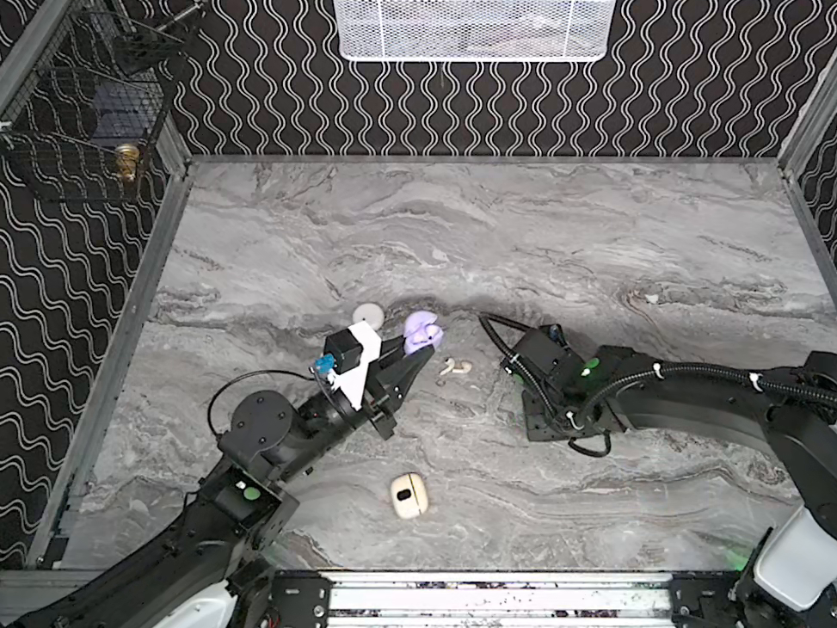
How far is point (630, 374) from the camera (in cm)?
62.9
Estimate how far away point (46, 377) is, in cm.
87.0
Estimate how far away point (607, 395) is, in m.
0.621
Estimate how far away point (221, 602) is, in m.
0.621
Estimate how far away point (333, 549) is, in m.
0.806
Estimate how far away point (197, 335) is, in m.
0.996
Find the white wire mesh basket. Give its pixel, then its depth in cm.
(452, 7), 103.9 cm
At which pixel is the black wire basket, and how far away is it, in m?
(88, 96), 0.962 m
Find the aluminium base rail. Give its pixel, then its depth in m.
(374, 615), 0.770 m
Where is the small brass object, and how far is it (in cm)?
(125, 153), 83.7 cm
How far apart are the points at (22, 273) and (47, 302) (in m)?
0.067
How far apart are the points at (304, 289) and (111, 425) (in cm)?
33.1
